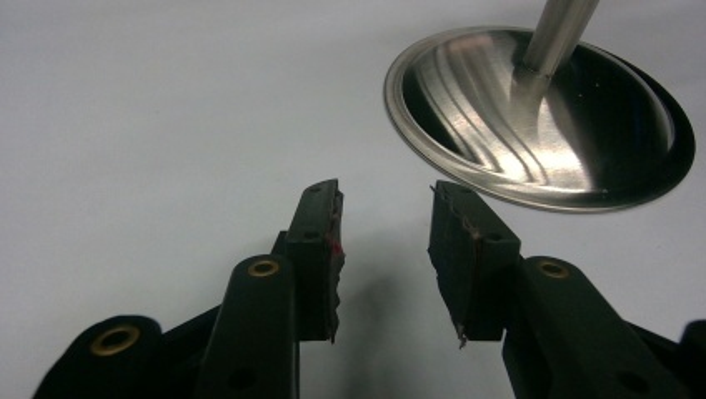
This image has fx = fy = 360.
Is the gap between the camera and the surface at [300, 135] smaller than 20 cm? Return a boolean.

true

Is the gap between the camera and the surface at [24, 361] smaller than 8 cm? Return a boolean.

false

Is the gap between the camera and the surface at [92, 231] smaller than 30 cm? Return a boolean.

true

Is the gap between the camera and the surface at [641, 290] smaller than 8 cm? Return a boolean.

false

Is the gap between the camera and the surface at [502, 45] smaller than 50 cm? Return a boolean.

true

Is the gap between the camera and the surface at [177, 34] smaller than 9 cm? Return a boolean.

false

